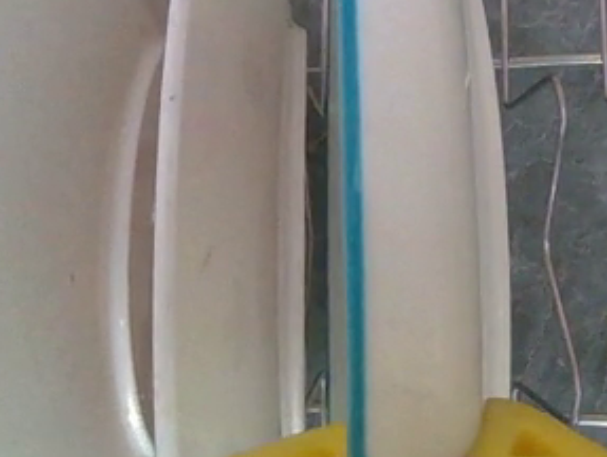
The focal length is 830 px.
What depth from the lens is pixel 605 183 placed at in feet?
0.863

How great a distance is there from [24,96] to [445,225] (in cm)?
9.9

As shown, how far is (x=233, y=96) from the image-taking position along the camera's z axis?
0.136 m

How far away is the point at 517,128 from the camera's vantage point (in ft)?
0.898

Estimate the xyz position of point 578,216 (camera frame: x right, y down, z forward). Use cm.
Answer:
(9.1, -0.4, 26.7)

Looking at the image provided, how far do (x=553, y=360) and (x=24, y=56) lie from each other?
0.193 metres

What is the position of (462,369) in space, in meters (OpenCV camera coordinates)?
(0.015, 0.013, 0.076)

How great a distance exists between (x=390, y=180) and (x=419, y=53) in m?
0.013

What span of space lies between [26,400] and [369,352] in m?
0.096

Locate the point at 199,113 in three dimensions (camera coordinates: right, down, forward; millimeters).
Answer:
(-15, -18, 128)

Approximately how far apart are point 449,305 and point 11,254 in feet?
0.314

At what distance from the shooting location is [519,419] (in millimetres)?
87

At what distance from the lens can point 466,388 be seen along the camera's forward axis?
77 mm

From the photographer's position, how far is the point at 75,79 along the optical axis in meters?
0.161

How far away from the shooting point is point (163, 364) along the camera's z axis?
0.122 metres

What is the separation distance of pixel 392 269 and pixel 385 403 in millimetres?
12

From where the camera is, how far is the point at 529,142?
27.2 centimetres

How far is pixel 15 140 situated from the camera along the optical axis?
0.149 metres
